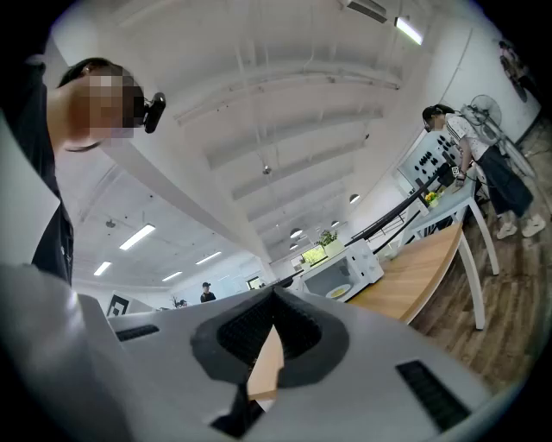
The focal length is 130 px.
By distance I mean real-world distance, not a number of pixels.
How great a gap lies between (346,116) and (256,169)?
2.966 m

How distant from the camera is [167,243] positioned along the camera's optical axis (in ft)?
10.075

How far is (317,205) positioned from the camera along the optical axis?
5689 mm

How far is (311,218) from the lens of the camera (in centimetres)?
601.7

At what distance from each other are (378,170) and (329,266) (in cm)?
579.2

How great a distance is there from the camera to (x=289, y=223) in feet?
18.498

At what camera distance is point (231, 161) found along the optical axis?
254.5 centimetres

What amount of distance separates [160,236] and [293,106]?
173.11 inches

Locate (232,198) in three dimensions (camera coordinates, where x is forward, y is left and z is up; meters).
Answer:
(3.430, 1.179, 0.690)

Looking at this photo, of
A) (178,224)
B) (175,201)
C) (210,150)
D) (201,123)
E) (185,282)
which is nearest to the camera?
(175,201)

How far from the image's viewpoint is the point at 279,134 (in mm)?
2569

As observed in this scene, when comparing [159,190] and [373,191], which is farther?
[373,191]

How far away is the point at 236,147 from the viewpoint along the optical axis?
239.7 cm

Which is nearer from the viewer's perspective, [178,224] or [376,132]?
[178,224]

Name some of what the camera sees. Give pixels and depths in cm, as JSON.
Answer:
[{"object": "plate", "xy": [339, 292], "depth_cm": 63.2}, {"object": "microwave", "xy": [345, 269], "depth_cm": 76.0}]

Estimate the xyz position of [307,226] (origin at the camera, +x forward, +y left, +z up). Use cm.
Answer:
(608.5, -152.7, -11.8)

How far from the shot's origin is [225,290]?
456.8cm

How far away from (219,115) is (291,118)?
149.3 centimetres
